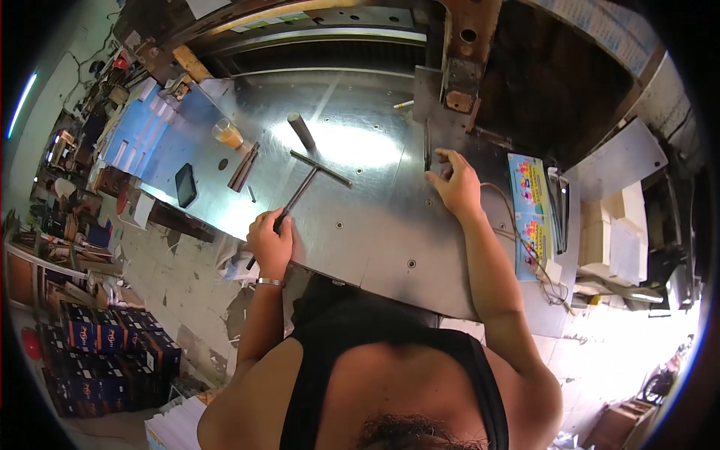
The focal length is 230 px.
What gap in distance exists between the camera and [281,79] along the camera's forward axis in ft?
2.12

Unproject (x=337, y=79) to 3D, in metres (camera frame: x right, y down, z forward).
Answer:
(-0.049, -0.447, 0.610)

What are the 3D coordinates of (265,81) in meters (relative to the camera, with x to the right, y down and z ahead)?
(-0.313, -0.510, 0.661)

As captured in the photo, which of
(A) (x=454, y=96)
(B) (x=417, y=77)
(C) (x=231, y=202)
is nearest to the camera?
(A) (x=454, y=96)

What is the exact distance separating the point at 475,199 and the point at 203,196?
0.72 metres

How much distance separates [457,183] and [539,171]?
0.27 metres

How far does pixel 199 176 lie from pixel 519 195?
901 mm

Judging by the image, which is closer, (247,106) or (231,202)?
(231,202)

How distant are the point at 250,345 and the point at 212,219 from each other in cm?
36.5

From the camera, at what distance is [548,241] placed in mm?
393

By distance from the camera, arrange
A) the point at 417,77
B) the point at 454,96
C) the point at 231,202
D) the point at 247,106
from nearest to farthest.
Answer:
the point at 454,96, the point at 417,77, the point at 231,202, the point at 247,106

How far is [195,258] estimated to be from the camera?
4.511ft

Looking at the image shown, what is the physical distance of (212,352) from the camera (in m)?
1.20

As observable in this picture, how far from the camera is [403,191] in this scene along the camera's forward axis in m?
0.49

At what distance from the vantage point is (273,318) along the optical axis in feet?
1.36

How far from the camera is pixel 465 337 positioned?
247mm

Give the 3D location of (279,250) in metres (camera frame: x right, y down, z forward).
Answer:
(-0.152, 0.050, 0.456)

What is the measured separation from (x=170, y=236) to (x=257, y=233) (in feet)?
5.21

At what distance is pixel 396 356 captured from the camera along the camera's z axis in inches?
8.04

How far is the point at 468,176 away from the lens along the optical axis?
0.40m

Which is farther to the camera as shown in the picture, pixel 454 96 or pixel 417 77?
pixel 417 77

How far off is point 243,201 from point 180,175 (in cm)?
32.8
